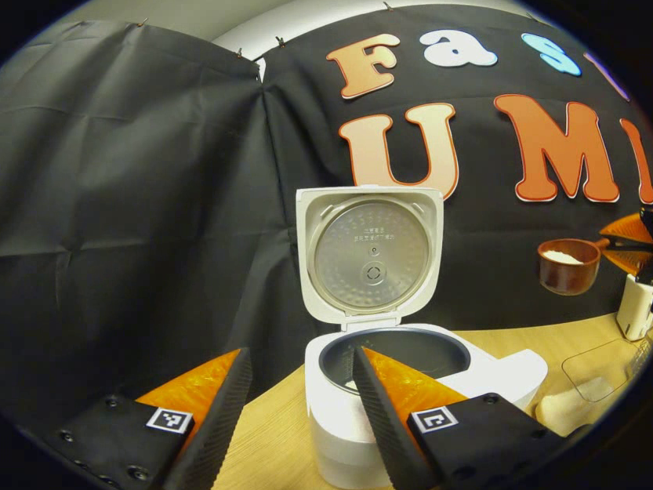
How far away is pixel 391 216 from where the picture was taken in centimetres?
37.2

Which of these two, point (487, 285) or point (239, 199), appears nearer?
point (487, 285)

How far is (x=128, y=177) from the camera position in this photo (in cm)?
43.2

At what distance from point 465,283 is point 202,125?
88.8 centimetres

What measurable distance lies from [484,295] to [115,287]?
88.1 centimetres

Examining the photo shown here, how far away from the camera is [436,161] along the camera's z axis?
0.523 meters

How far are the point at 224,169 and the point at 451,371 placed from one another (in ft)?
2.517

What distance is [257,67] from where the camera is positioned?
866mm

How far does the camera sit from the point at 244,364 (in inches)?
4.72

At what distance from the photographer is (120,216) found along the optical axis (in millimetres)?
419

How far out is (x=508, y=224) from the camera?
1.533 ft

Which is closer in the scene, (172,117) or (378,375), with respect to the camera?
(378,375)

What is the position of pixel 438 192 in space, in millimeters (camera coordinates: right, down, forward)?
(178, -92, 359)

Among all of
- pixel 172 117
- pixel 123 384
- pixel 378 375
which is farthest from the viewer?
pixel 172 117

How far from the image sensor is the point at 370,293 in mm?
402

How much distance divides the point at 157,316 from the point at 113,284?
5.66 inches

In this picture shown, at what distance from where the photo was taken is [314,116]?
74.3 centimetres

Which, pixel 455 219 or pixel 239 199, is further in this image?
pixel 239 199

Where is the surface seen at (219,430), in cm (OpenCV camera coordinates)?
(-3.8, 8.1, 6.4)

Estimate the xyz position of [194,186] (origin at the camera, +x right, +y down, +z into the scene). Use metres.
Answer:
(-0.350, -0.182, 0.589)

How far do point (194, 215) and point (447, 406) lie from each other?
67.2 centimetres

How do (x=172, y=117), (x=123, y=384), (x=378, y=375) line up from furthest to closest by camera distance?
(x=172, y=117), (x=123, y=384), (x=378, y=375)

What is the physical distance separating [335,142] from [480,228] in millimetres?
497
